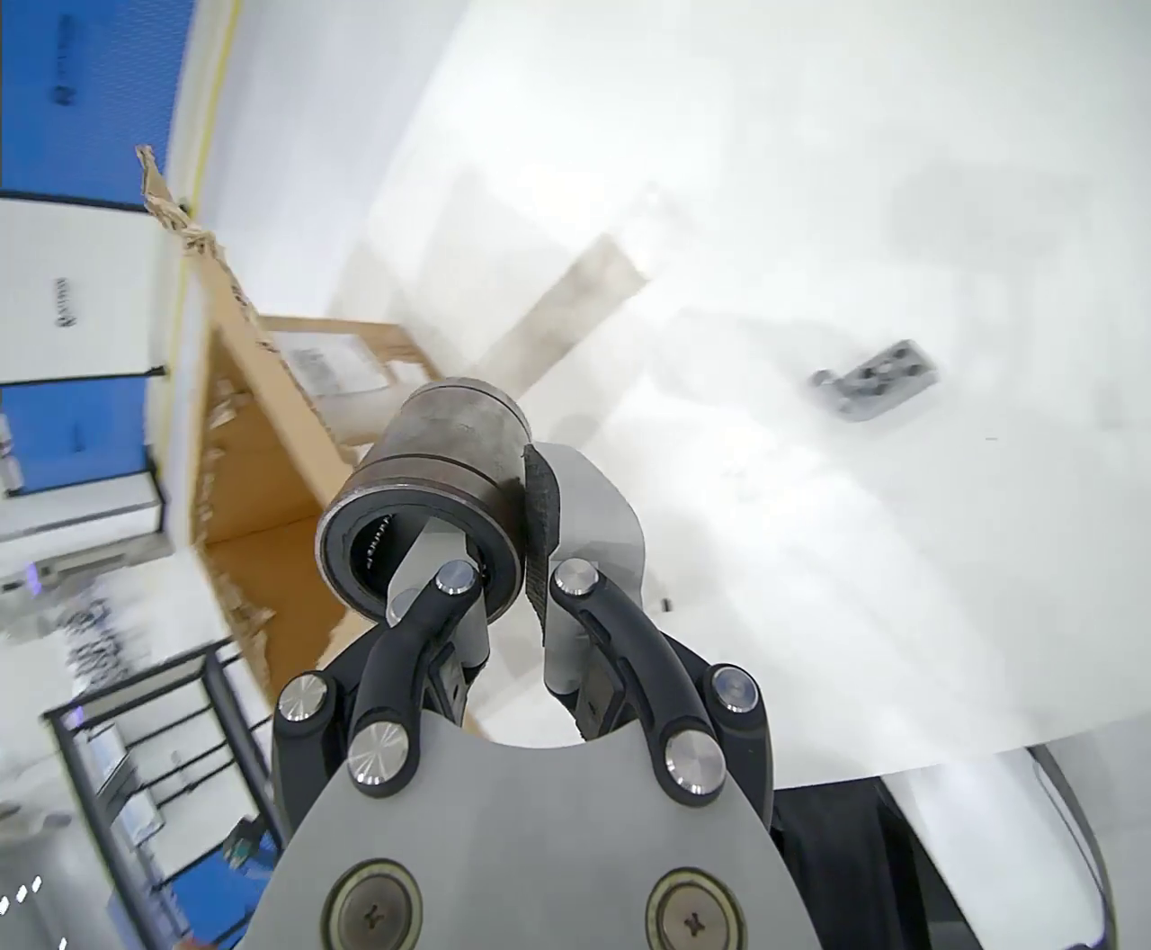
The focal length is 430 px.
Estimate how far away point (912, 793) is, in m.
0.482
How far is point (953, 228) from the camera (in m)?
0.179
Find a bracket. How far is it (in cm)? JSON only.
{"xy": [875, 380], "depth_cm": 19.7}
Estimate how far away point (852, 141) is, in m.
0.195
